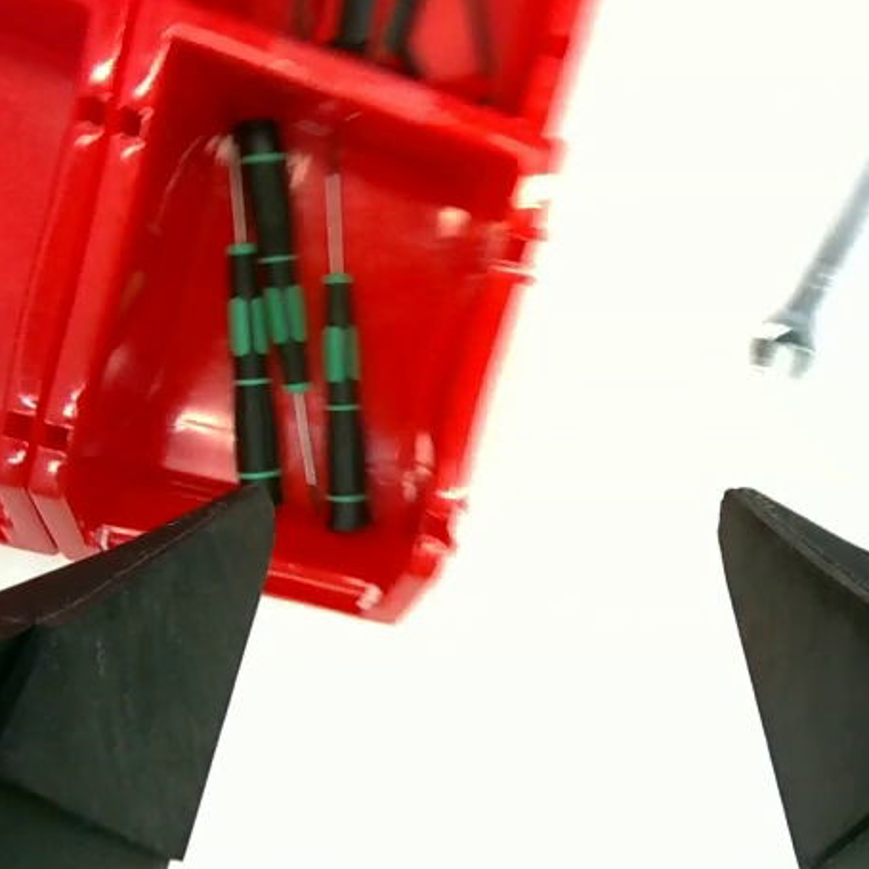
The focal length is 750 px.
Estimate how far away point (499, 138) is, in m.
0.218
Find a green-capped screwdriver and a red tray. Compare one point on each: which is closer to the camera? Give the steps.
Green-capped screwdriver: at (340, 348), depth: about 28.0 cm
Red tray: at (65, 373), depth: about 20.3 cm
Comparison: 20.3 < 28.0
Closer: red tray
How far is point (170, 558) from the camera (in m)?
0.108
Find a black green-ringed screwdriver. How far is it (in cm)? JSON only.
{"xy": [256, 447], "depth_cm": 27.7}
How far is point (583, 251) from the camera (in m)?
0.311
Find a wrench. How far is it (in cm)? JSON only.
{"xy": [791, 329], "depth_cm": 33.2}
